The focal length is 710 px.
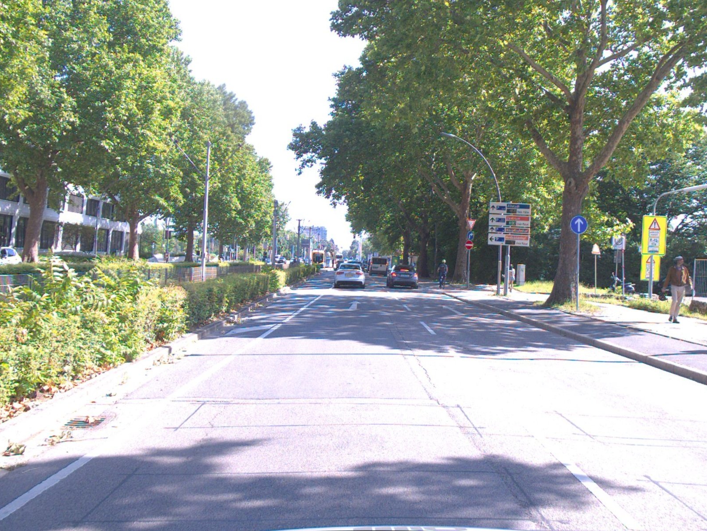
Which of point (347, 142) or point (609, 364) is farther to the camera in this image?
point (347, 142)

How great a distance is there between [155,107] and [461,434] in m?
47.0

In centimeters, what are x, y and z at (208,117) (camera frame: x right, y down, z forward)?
(-1522, -1477, 7513)

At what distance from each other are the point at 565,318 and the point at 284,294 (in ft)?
51.2

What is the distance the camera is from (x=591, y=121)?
87.6 ft

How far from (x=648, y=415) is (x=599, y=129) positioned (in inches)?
900

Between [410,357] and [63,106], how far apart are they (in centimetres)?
3848

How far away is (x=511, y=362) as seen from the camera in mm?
12694

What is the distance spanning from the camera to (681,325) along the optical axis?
2067 cm

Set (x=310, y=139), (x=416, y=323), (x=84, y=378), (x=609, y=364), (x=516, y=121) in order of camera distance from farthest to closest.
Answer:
(x=310, y=139)
(x=516, y=121)
(x=416, y=323)
(x=609, y=364)
(x=84, y=378)

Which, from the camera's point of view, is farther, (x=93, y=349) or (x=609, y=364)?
(x=609, y=364)

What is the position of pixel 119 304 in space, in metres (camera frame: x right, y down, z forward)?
(-3.08, 0.48, 9.47)

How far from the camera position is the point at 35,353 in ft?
24.6

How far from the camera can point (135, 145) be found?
48640 mm

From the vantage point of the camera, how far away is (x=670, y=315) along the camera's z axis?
68.8 feet

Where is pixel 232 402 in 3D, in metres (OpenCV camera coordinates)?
(-1.39, 1.50, 8.23)

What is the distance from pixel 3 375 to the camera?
21.5ft

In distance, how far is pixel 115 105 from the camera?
150ft

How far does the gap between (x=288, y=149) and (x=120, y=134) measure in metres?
11.8

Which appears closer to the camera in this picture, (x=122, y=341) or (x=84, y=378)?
(x=84, y=378)

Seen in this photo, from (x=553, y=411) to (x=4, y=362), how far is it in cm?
582

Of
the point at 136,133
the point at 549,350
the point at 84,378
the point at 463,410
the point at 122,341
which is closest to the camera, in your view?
the point at 463,410

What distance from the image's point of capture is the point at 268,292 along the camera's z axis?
2981 cm
